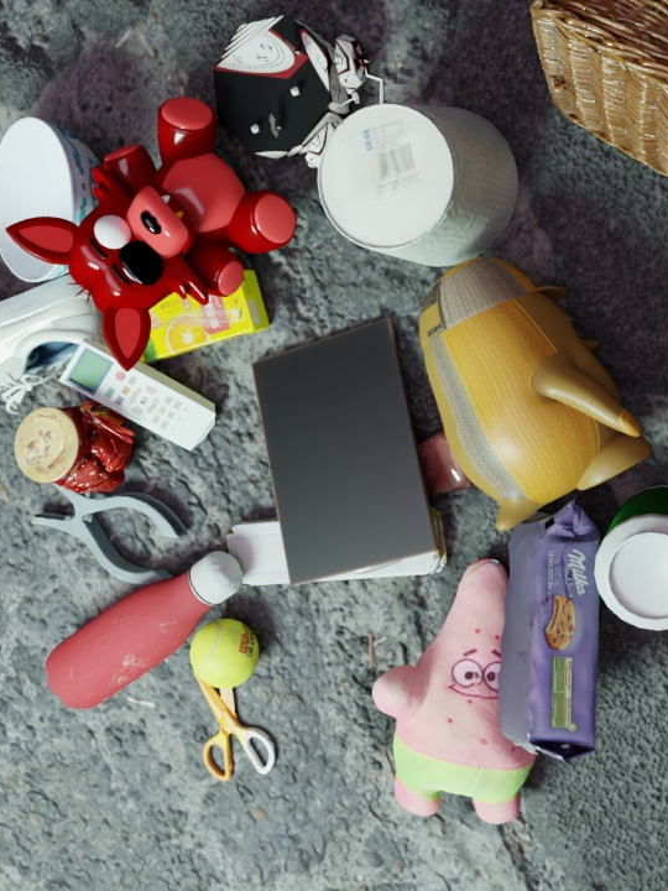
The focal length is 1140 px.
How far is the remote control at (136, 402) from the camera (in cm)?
105.6
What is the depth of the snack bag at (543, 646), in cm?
92.6
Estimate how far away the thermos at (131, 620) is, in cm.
109.2
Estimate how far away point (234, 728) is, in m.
1.115
